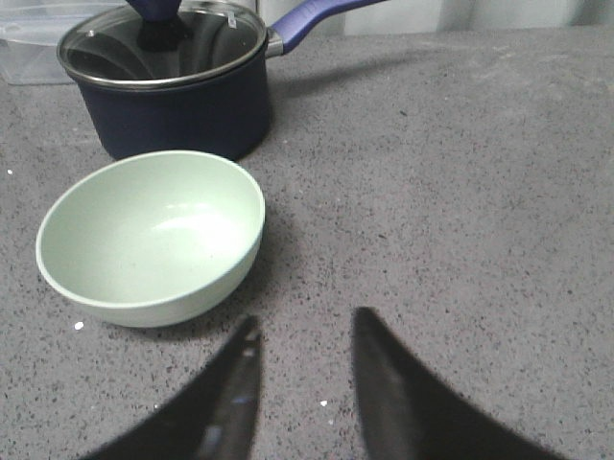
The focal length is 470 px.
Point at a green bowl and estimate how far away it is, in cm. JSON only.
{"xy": [150, 240], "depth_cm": 34.3}
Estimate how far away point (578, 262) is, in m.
0.33
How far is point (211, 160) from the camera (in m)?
0.33
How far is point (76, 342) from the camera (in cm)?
29.2
